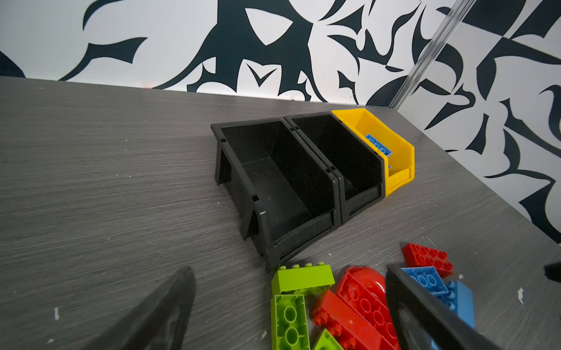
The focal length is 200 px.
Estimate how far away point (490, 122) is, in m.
0.594
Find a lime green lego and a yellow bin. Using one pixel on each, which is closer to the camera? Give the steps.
Lime green lego: at (289, 318), depth ~ 19.4 cm
Yellow bin: at (359, 119), depth ~ 46.8 cm
Depths: 19.4 < 46.8
Closer to the camera: lime green lego
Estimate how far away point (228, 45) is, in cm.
45.9
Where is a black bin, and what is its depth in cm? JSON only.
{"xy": [281, 185], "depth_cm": 33.0}
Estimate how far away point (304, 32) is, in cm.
50.9
